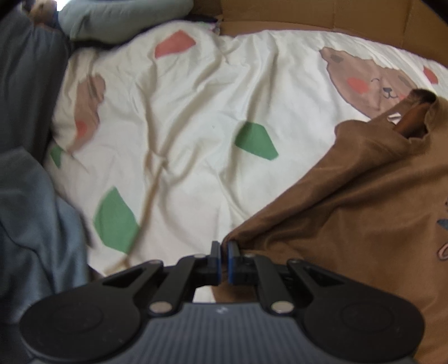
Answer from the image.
- the depth at the brown shirt at (x=364, y=212)? Use a full sentence.
- Along the camera's viewing axis, the brown shirt at (x=364, y=212) is 15.8 centimeters out.
- From the camera's point of view, how much farther is the point at (x=273, y=138) than the point at (x=194, y=315)? Use a full sentence.
- Along the viewing axis, the point at (x=273, y=138) lies beyond the point at (x=194, y=315) by 16.2 centimeters.
- What depth would a depth sensor at the camera report for the point at (x=314, y=252)? Use a full sentence.
- From where the picture was taken, the point at (x=314, y=252) is about 15.2 centimeters away.
- What's the camera's distance to the point at (x=236, y=148)? Use a full sentence.
- The depth of the point at (x=236, y=148) is 21.7 centimeters.
